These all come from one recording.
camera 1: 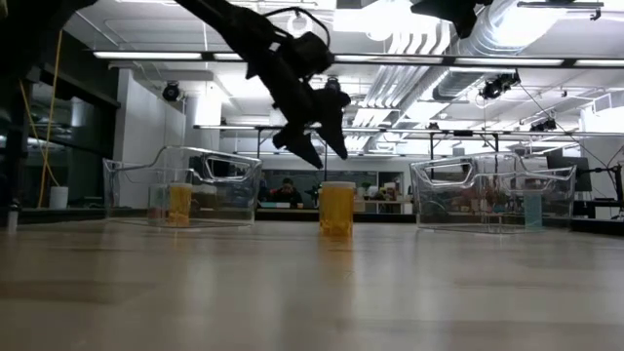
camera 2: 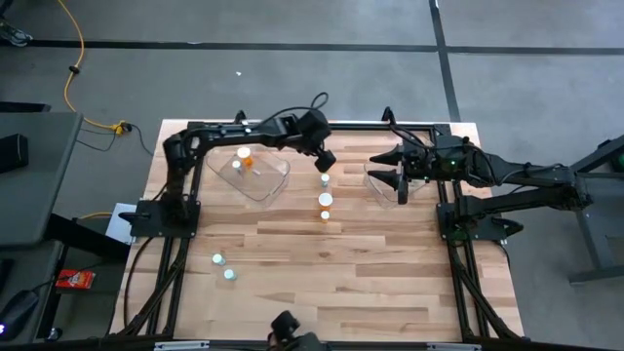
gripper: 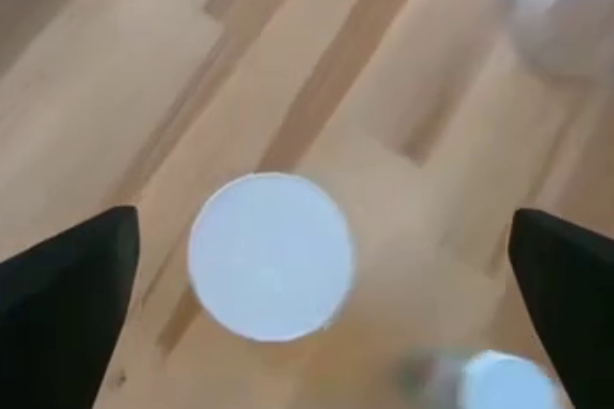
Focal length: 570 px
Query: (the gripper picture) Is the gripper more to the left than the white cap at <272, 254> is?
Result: No.
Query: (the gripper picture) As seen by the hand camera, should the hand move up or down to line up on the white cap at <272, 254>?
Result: Down.
